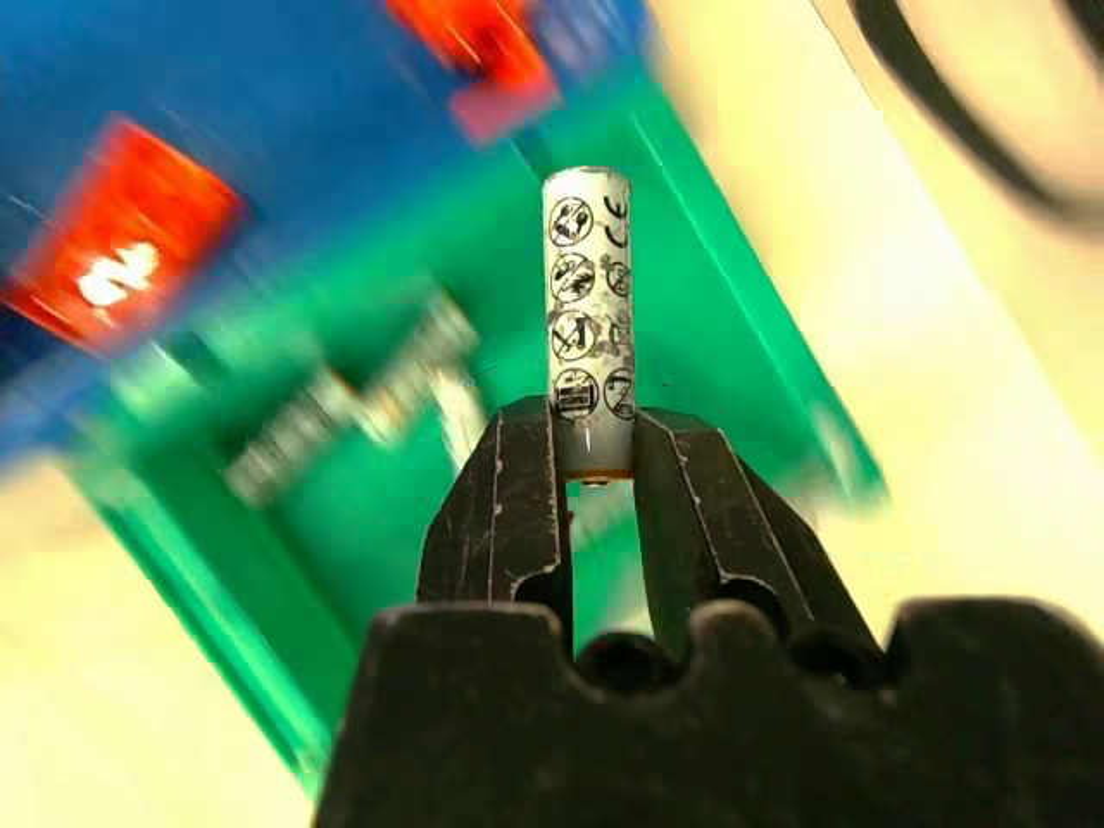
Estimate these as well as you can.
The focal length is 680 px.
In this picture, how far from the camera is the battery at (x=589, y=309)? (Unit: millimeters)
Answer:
Its depth is about 101 mm.
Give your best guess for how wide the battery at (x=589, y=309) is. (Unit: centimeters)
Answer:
The battery at (x=589, y=309): about 1.3 cm.
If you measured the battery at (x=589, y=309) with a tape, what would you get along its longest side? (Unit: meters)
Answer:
Best guess, 0.048 m.
